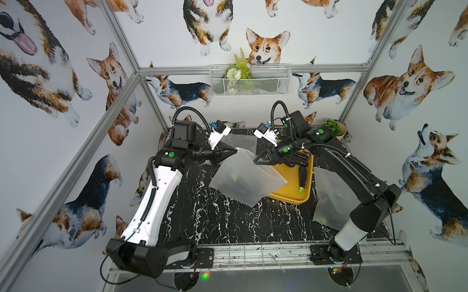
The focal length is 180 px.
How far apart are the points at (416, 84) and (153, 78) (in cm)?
122.1
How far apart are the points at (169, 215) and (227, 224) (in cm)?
28.3
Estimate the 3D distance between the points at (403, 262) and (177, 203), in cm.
101.9
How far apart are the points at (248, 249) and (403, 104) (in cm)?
92.3
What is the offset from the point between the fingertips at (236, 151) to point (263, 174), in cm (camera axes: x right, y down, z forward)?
9.9, 8.4, -1.2
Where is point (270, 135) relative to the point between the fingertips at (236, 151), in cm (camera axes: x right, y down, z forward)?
12.1, -5.6, -3.4
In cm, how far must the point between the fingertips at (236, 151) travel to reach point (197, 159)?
14.9
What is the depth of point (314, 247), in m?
0.775
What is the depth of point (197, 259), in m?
0.752
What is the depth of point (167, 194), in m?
0.455
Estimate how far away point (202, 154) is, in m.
0.582
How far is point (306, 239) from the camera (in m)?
0.800
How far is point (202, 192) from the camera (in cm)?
94.5
